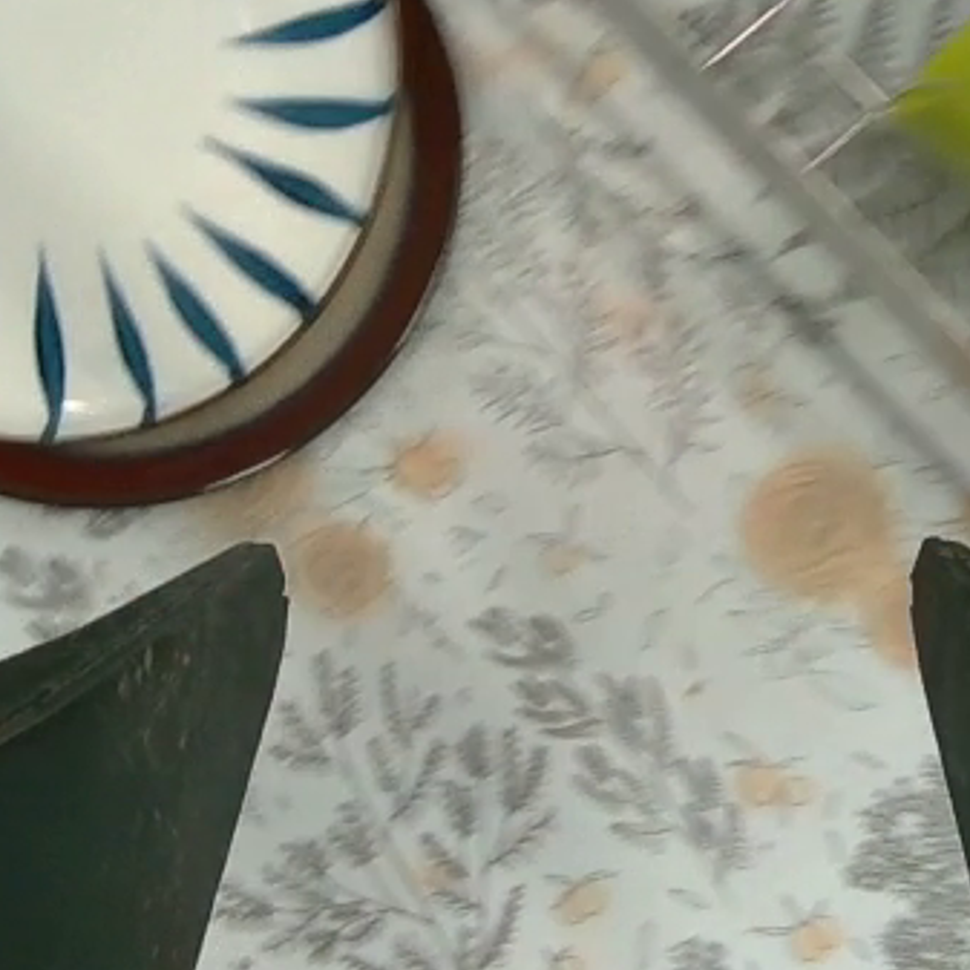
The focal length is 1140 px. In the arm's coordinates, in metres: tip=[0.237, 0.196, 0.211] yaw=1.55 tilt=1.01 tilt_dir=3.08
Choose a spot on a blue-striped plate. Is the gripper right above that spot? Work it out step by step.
Blue-striped plate: at (41, 35)
Going straight down, the gripper lands at: (568, 573)
Error right in the image: about -0.143 m
Error up in the image: about 0.141 m
Image right, in the arm's axes = (cos(yaw), sin(yaw)) = (cos(1.55), sin(1.55)) = (0.021, 1.000)
Image up, in the arm's axes = (-sin(yaw), cos(yaw)) = (-1.000, 0.021)
Move = error right * image right + error up * image up = -0.143 * (0.021, 1.000) + 0.141 * (-1.000, 0.021) = (-0.144, -0.140) m
Goal = tip + move = (0.237, 0.196) + (-0.144, -0.140) = (0.093, 0.056) m
Distance to move = sqrt((-0.144)^2 + (-0.140)^2) = 0.201 m
Lined up (within 0.02 m)? 0.201 >= 0.02, so no
